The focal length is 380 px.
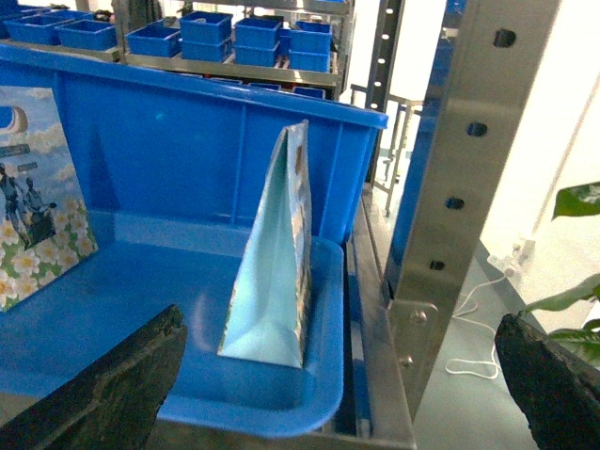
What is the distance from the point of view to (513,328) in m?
0.091

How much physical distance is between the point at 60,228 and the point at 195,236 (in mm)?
123

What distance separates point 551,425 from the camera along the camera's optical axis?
3.05 inches

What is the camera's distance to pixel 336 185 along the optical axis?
407mm

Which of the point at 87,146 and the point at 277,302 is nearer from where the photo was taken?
the point at 277,302

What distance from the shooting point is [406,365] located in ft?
1.031

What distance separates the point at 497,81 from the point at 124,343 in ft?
0.749

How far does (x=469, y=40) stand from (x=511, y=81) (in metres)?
0.034

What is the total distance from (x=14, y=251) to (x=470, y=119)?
0.335 meters

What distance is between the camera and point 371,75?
0.802 metres

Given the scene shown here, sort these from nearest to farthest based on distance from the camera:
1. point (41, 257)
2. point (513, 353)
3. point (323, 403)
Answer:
1. point (513, 353)
2. point (323, 403)
3. point (41, 257)

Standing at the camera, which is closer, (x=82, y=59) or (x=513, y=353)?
(x=513, y=353)

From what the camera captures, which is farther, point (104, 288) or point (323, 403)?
point (104, 288)

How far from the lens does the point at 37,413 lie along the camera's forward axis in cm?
6.5

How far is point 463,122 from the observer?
0.747 ft

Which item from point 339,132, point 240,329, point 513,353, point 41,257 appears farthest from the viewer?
point 339,132

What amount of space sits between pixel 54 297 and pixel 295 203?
0.218 metres

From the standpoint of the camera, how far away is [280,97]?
37.1 centimetres

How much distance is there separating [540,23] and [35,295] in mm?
392

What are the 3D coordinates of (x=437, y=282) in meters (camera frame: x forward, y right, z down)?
(0.280, 0.103, 0.044)

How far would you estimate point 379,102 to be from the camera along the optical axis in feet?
2.616

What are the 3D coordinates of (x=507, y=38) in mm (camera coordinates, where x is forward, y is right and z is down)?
(206, 113, -102)

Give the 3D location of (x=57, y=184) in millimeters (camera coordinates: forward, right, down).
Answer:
(336, -212, -36)
